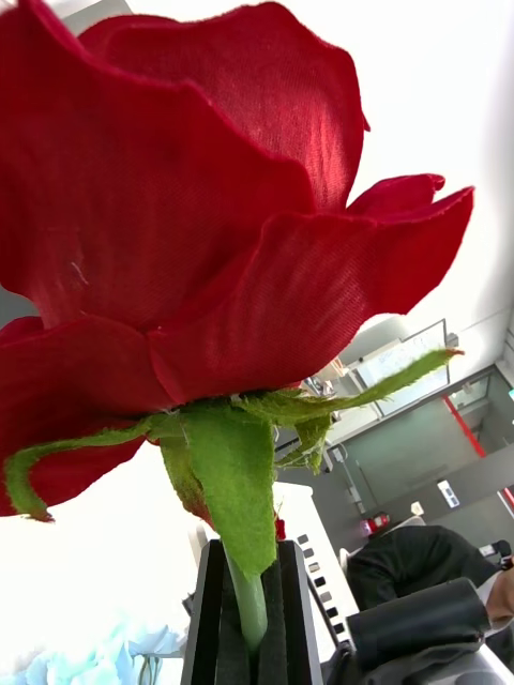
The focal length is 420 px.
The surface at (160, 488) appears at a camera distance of 23 inches.
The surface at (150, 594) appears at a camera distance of 18 inches.
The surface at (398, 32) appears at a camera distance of 70 inches.
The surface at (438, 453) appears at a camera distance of 201 inches.
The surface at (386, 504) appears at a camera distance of 203 inches.
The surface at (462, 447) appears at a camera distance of 199 inches.
